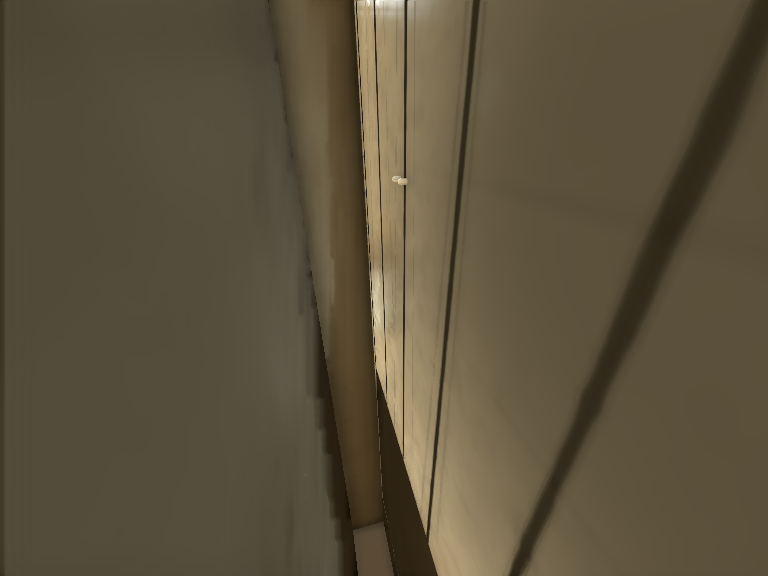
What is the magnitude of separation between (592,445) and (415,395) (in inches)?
8.78

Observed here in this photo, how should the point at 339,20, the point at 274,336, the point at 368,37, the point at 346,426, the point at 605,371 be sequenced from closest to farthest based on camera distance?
the point at 605,371 → the point at 274,336 → the point at 368,37 → the point at 339,20 → the point at 346,426

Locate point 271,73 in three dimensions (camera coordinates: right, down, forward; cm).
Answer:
(-10.1, -19.2, 25.3)

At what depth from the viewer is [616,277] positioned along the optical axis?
0.247 feet

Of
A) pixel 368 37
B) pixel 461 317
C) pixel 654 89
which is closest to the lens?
pixel 654 89

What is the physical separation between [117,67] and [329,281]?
464 millimetres

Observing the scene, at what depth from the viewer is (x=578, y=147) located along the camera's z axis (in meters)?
0.081

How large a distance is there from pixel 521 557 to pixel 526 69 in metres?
0.212

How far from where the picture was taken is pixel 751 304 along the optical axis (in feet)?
0.170

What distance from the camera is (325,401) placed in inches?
15.56

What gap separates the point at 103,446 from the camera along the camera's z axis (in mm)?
30

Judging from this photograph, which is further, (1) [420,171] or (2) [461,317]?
(1) [420,171]

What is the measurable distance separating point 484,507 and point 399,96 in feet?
0.971

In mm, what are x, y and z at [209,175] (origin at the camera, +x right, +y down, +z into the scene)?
(-43, -28, 70)

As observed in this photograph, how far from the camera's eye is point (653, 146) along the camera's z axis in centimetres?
6.3

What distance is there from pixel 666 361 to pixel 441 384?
16.3 centimetres

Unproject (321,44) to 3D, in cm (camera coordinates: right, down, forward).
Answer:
(-7.8, -30.5, 35.3)

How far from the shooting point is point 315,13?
0.339m

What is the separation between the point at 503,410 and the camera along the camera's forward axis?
13.7 cm

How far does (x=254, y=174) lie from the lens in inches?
4.84

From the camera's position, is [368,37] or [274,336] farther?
[368,37]

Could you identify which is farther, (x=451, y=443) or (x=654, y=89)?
(x=451, y=443)

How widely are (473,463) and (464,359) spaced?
69mm
